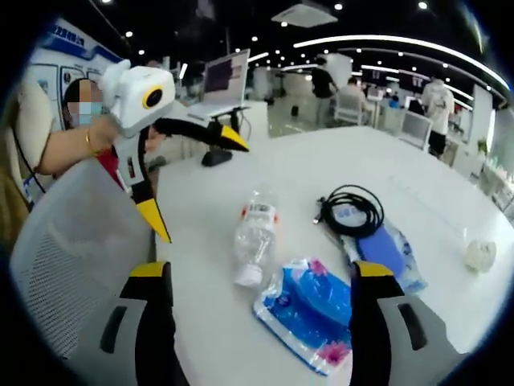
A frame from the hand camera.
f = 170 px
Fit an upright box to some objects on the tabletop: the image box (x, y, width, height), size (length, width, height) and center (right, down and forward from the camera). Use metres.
clear plastic bottle: [235, 187, 43, 100]; [0.138, 0.053, 0.053]; [-0.002, 0.064, 0.227] m

